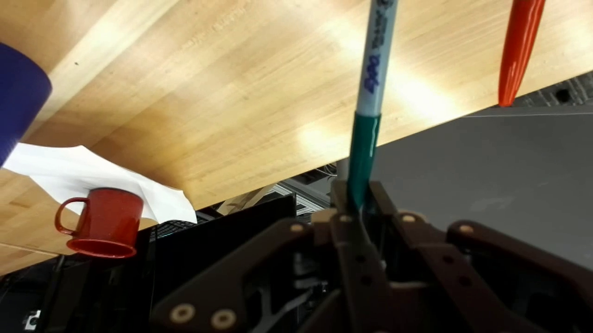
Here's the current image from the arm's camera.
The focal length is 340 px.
Operator: Quick one: depth of the spot at pixel column 118, row 219? Answer in cm.
Robot: Approximately 48.6 cm
Operator: Range to the spot at pixel column 549, row 184? Answer in cm.
Robot: Approximately 149.4 cm
Operator: depth from camera for the spot at pixel column 203, row 187
Answer in cm.
Robot: Approximately 49.3 cm
Operator: Estimate the distance that separates the spot at pixel column 203, row 187 and the spot at pixel column 549, row 184. Answer in cm.
Robot: Approximately 159.4 cm
